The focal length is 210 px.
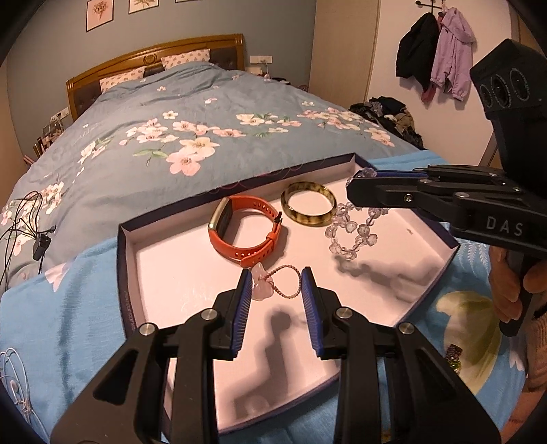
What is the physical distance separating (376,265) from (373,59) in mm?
2002

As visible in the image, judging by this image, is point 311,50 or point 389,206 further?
point 311,50

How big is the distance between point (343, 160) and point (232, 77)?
60.82 inches

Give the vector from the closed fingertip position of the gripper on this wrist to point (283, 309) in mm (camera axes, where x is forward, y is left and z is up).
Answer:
(20, -7, -33)

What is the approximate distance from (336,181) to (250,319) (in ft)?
0.662

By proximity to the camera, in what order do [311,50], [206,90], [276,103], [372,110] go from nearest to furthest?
[276,103] < [206,90] < [372,110] < [311,50]

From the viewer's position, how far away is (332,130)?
2.020ft

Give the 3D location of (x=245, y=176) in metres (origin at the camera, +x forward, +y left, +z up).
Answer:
(0.392, 0.057, 0.083)

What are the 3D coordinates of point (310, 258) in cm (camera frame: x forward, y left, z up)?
(18.3, -3.1, -3.4)

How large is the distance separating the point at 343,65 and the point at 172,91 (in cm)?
162.6

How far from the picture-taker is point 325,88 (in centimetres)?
199.2

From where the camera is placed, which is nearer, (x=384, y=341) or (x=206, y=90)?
(x=384, y=341)

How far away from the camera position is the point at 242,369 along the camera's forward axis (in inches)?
4.59

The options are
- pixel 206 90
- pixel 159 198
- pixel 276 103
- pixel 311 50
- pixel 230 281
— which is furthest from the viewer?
pixel 311 50

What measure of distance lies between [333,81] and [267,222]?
2296 millimetres

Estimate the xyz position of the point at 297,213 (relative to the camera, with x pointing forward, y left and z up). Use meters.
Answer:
(0.209, -0.022, 0.007)

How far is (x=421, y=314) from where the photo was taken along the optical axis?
5.64 inches

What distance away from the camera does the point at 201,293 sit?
154mm

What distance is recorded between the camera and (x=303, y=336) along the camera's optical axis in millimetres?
136

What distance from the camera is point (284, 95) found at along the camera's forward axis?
3.027ft

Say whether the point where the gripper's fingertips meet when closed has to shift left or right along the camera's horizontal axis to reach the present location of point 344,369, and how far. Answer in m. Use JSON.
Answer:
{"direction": "right", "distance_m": 0.023}

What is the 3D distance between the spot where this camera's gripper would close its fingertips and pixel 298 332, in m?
0.051

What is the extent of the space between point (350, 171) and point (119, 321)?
0.318 metres

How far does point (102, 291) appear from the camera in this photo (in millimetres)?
139

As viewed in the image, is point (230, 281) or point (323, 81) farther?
point (323, 81)

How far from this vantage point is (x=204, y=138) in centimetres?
46.3

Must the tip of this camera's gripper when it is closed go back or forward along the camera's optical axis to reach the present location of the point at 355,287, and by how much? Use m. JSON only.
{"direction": "forward", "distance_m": 0.035}
